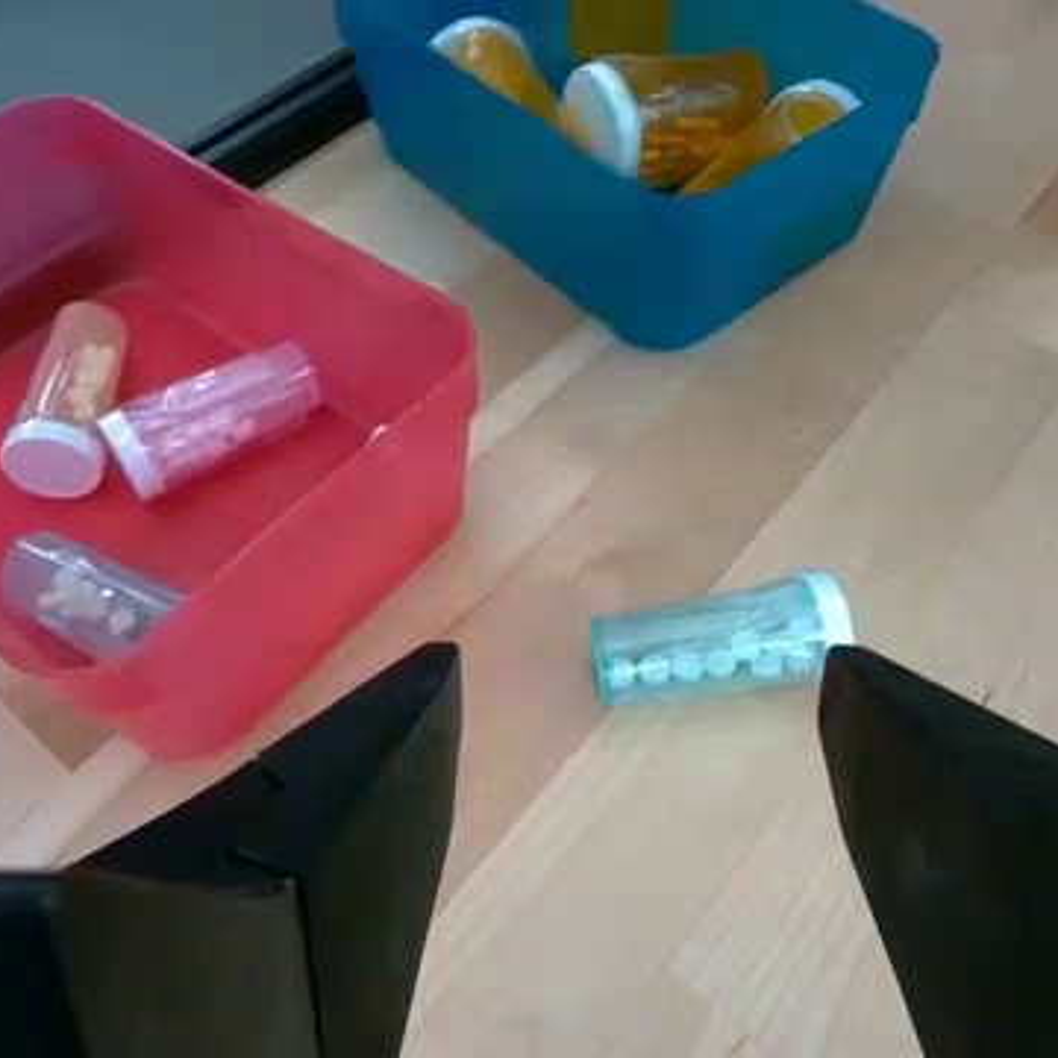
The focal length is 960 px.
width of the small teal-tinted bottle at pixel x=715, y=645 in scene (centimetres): 2.5
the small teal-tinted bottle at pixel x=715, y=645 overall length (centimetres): 6.6
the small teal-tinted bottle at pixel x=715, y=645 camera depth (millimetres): 241
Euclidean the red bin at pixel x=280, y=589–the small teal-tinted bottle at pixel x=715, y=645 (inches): 4.2
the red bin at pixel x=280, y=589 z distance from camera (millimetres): 212
